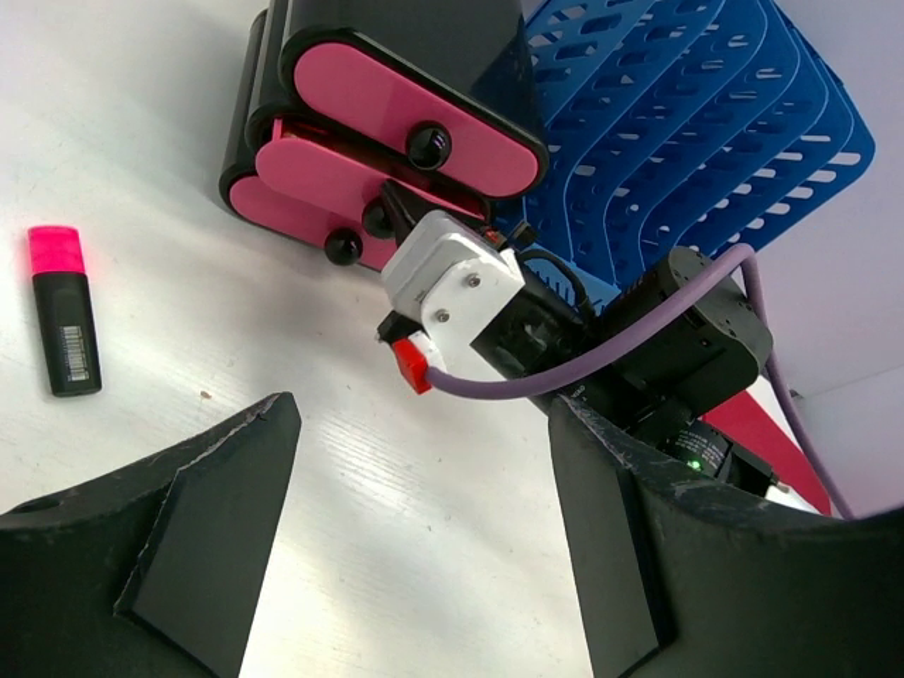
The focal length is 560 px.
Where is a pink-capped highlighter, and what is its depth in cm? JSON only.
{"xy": [58, 264], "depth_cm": 32.4}
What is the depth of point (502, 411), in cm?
51.3
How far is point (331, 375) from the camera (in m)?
0.422
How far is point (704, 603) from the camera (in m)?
0.062
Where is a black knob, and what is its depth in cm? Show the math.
Position in the image: (343, 246)
Edge pixels: (324, 247), (362, 247)
Size in the image = 362 - 324 = 38 px
True size ≈ 2.9 cm
Depth = focal length × true size / size in the image = 560 × 2.9 / 38 = 42.7 cm
